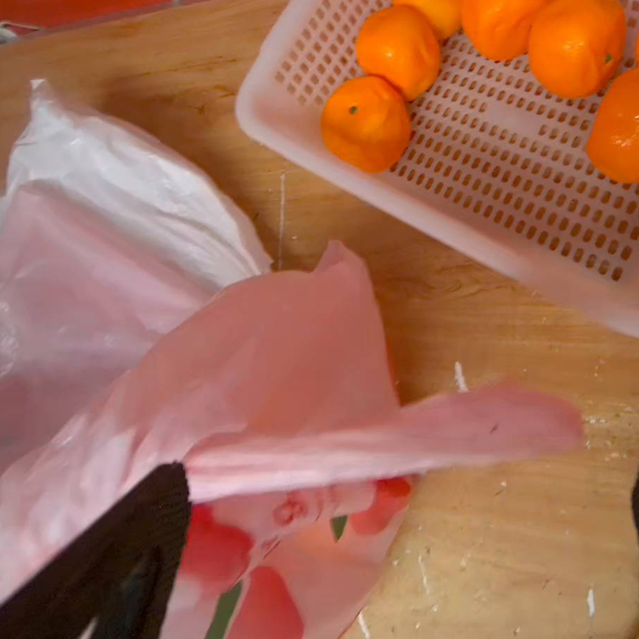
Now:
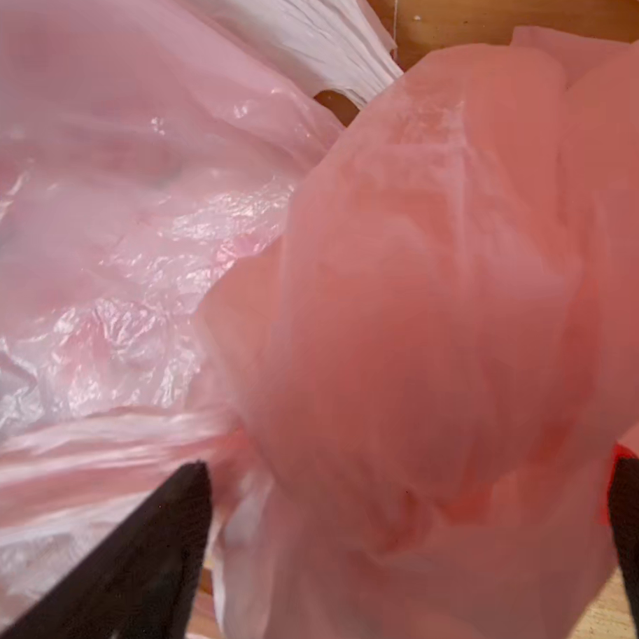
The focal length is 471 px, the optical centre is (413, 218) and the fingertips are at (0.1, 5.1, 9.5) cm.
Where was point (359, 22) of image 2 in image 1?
[242, 251]
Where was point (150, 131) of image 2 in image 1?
[105, 345]
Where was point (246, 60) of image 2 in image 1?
[167, 288]
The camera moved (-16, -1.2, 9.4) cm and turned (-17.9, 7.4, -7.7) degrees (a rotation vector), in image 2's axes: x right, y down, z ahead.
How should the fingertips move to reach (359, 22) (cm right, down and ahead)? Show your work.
Same point in image 1: (242, 251)
Lens distortion: small
Without the rotation = (242, 251) rotated by (17.9, -7.4, 7.7) degrees = (168, 69)
Disparity in x = 168 - 359 = -191 px
Pixels from centre = 168 - 413 = -245 px
Depth = (focal length * move right - pixels from centre * move ahead) / disparity = (471 * (-16) - (-245) * 9.4) / (-191) = (-7536 - (-2303)) / (-191) = -5233 / (-191) = 27.4 cm
Right of the camera: about -3.2 cm
Down from the camera: about -10.7 cm
Offset = (right, down, depth) - fingertips = (-3.2, -10.7, 27.4) - (0.1, 5.1, 9.5) = (-3.3, -15.8, 17.9) cm
Would closing now pinch that exact spot? no
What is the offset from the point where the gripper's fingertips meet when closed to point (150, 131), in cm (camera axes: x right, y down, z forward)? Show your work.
Same point in image 1: (105, 345)
Lens distortion: small
Without the rotation = (105, 345) rotated by (17.9, -7.4, 7.7) degrees = (12, 151)
Disparity in x = 12 - 150 = -138 px
Pixels from centre = 12 - 413 = -401 px
Depth = (focal length * move right - pixels from centre * move ahead) / disparity = (471 * (-16) - (-401) * 9.4) / (-138) = (-7536 - (-3769.4)) / (-138) = -3766.6 / (-138) = 27.3 cm
Right of the camera: about -15.2 cm
Down from the camera: about -4.7 cm
Offset = (right, down, depth) - fingertips = (-15.2, -4.7, 27.3) - (0.1, 5.1, 9.5) = (-15.3, -9.8, 17.8) cm
Would closing now pinch that exact spot? no
